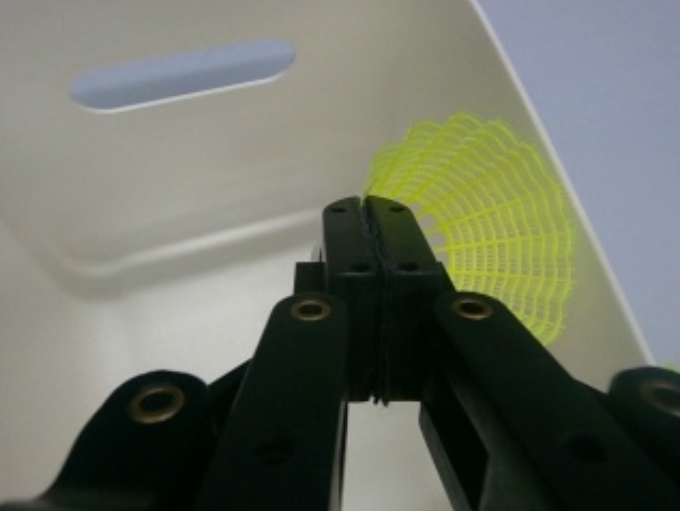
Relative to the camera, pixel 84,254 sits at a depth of 23 cm.
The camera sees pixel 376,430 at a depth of 24 cm.
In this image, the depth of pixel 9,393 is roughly 22 cm.
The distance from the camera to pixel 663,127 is 33 cm.
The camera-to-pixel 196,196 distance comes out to 24 cm.
